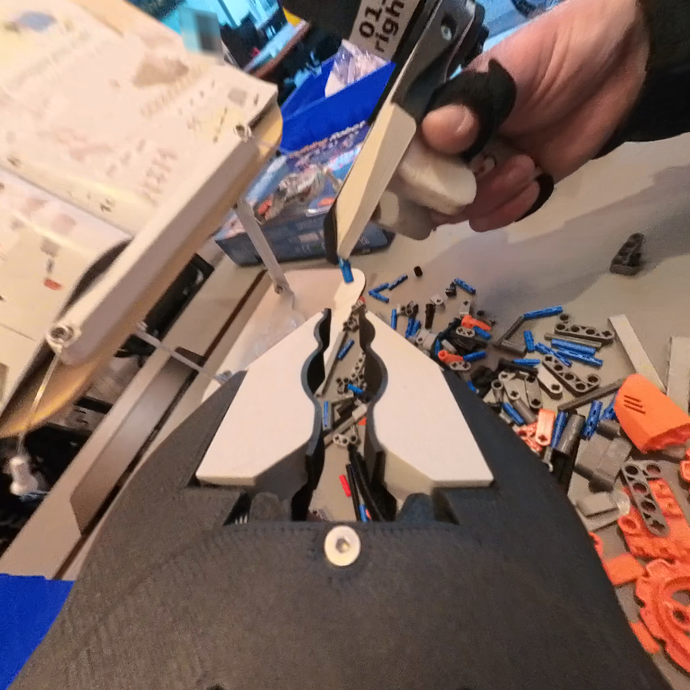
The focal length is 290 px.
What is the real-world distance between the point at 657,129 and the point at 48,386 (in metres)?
0.39

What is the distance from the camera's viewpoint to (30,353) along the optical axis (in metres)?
0.16

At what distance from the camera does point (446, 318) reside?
0.26 meters

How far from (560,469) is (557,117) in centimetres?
19.3

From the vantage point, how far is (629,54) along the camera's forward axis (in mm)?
144

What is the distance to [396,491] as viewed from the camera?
7.1cm

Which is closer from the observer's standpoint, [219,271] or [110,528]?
[110,528]

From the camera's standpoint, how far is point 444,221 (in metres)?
0.18

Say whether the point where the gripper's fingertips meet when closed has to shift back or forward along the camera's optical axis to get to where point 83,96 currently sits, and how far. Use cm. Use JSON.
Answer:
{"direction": "forward", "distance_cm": 6.5}

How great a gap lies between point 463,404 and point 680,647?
0.470 feet

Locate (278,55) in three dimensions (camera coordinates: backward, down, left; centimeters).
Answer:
(-177.5, -177.5, 40.9)

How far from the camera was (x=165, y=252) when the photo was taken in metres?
0.20

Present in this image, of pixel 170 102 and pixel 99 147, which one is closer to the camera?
pixel 99 147

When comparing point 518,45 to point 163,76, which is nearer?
point 518,45

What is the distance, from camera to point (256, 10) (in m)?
4.35

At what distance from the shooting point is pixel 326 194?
0.36m

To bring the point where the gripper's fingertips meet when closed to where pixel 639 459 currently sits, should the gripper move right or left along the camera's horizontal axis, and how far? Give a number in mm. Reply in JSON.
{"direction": "right", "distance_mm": 156}

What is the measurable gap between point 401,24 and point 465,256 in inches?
6.84

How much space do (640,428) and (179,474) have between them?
20.5 centimetres

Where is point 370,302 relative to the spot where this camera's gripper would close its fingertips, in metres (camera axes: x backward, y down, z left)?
(-0.164, -0.031, -0.028)

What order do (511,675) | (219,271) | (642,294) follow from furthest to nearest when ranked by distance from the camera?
(219,271), (642,294), (511,675)

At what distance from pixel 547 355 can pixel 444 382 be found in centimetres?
14.8

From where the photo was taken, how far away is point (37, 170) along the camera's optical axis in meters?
0.19

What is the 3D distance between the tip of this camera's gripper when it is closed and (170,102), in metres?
0.24

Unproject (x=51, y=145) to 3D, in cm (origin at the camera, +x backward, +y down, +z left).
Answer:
(-20.1, -13.8, 20.3)

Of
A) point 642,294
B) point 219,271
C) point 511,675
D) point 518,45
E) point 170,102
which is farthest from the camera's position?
point 219,271

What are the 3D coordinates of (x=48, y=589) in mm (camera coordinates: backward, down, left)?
(-252, 213, 258)
